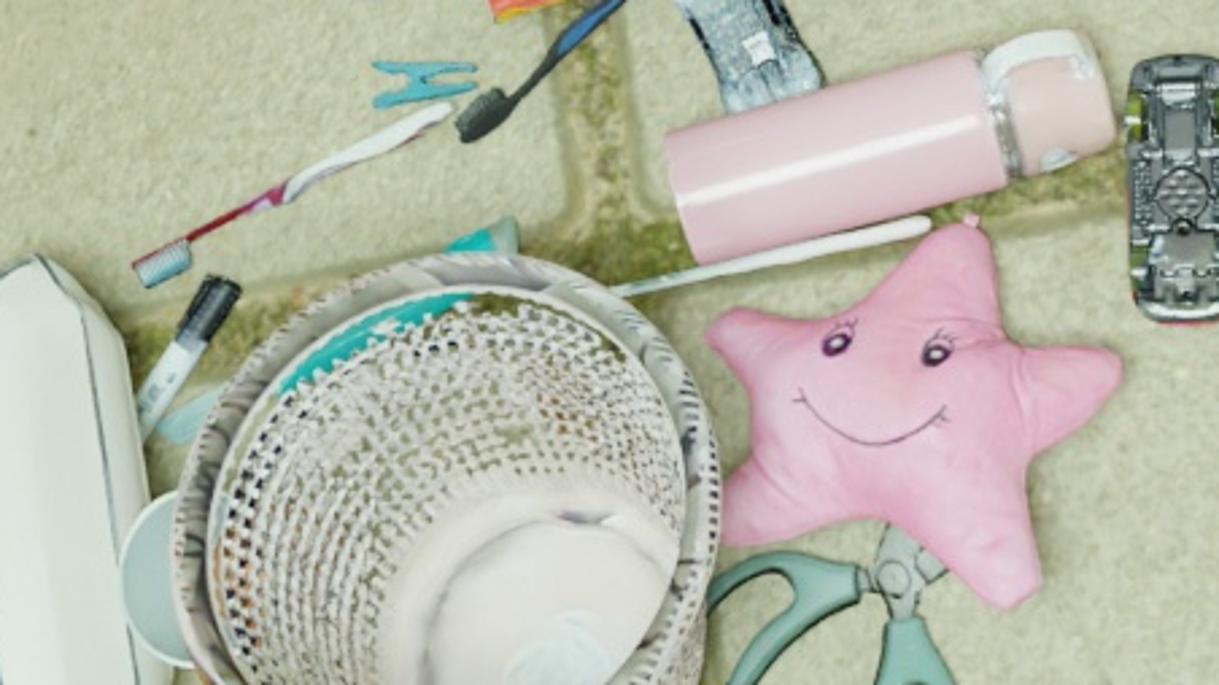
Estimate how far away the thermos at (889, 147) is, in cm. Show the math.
Opposite edges: (674, 204), (1107, 84)
Physical span parallel to the image plane ≈ 20.2 cm
Span in the image = √((1107 − 674)² + (204 − 84)²) = 449 px
Focal length ≈ 2470 px
Depth = focal length × physical span / span in the image = 2470 × 20.2 / 449 = 111.1 cm
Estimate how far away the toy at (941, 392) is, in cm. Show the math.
Opposite edges: (724, 363), (1124, 363)
Physical span parallel to the image plane ≈ 17.8 cm
Span in the image = 1124 − 724 = 400 px
Depth = focal length × physical span / span in the image = 2470 × 17.8 / 400 = 109.9 cm
